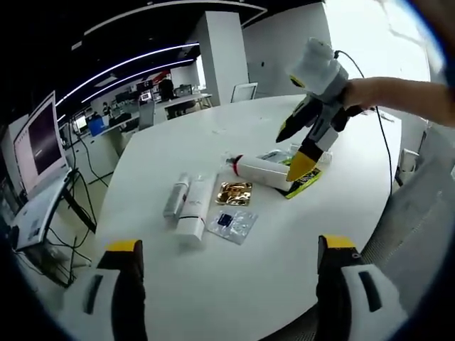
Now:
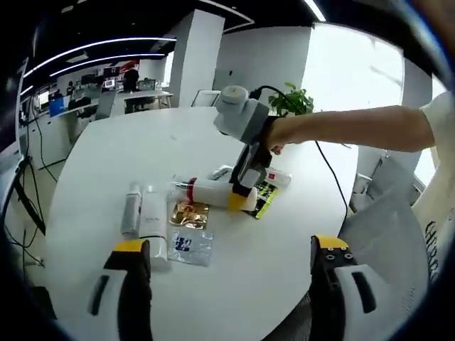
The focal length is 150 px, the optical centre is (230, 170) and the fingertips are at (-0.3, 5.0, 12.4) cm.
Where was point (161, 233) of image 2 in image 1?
[200, 214]
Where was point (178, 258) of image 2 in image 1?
[217, 234]
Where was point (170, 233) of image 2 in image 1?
[213, 211]
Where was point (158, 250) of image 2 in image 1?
[194, 229]
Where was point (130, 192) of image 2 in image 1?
[178, 182]
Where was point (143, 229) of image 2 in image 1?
[184, 211]
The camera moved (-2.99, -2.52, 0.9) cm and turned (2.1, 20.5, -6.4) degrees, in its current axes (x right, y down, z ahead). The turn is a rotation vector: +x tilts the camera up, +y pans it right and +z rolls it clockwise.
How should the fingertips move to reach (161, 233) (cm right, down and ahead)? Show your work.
Same point in image 1: (200, 214)
Lens distortion: too large to triangulate
Depth ≈ 18.5 cm
Right of the camera ≈ -9.9 cm
Down from the camera ≈ 9.0 cm
From the fingertips = (right, down, depth) − fingertips = (-9.9, 9.0, 18.5) − (-0.3, 5.0, 12.4) = (-9.6, 4.0, 6.1) cm
Would closing now pinch that exact spot? no
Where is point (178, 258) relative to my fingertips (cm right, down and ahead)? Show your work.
Same point in image 1: (217, 234)
Lens distortion: too large to triangulate
Depth ≈ 18.1 cm
Right of the camera ≈ -7.6 cm
Down from the camera ≈ 12.7 cm
From the fingertips = (right, down, depth) − fingertips = (-7.6, 12.7, 18.1) − (-0.3, 5.0, 12.4) = (-7.3, 7.7, 5.7) cm
Would closing now pinch that exact spot? no
